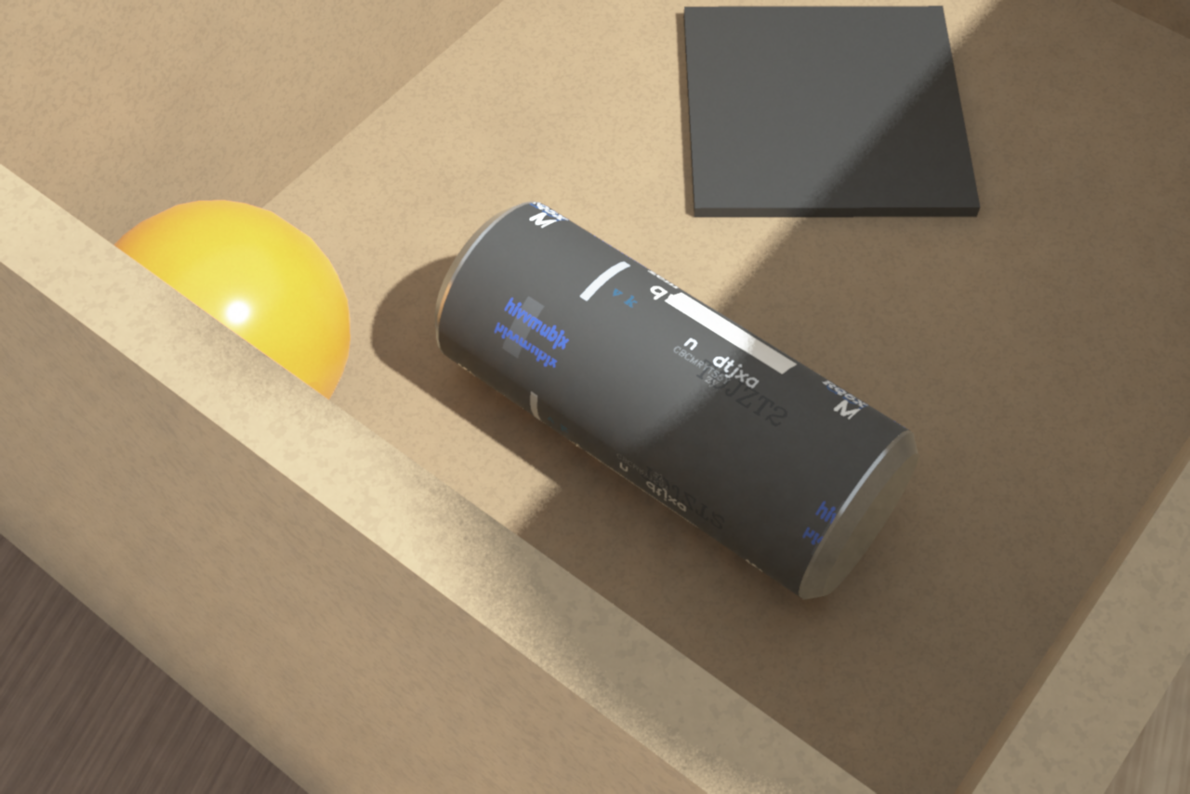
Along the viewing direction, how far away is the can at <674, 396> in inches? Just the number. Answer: 15.1
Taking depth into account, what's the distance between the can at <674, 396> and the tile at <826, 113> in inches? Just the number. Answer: 6.3
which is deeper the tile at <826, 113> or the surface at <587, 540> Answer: tile at <826, 113>
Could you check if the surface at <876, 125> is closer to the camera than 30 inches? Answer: Yes.
